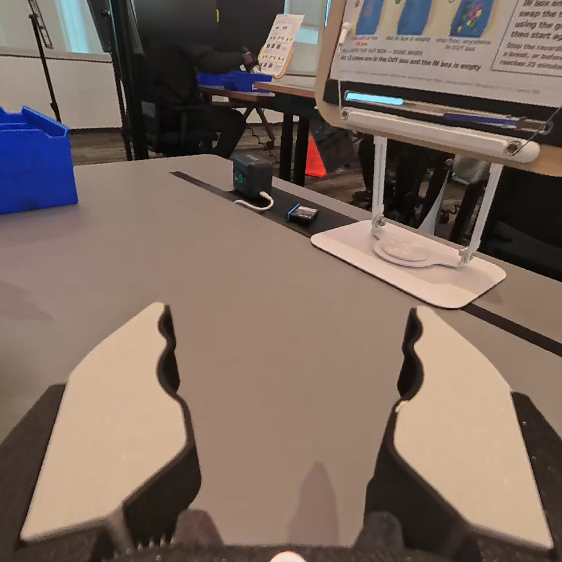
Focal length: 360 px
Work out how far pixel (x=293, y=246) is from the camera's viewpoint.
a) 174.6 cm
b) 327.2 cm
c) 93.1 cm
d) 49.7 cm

d

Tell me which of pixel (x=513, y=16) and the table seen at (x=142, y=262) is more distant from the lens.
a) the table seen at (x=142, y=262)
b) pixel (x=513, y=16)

a

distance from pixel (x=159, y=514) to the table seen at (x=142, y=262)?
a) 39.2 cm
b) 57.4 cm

a

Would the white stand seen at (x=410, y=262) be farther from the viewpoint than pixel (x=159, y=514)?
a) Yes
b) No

a

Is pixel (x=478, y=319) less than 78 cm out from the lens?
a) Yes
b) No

a

